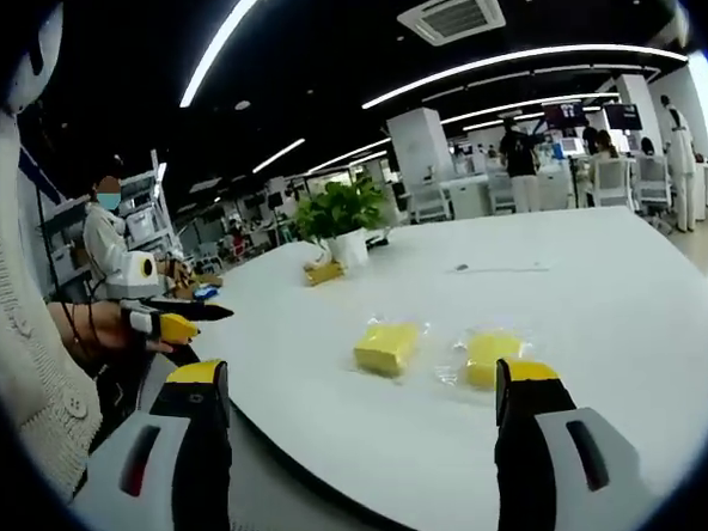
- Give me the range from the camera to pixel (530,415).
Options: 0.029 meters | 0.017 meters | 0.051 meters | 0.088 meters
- 0.051 meters
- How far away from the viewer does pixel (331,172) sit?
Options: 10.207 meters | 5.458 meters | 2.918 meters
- 5.458 meters
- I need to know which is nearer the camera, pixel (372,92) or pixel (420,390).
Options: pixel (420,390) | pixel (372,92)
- pixel (420,390)
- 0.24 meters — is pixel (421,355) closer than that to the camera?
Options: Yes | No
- No
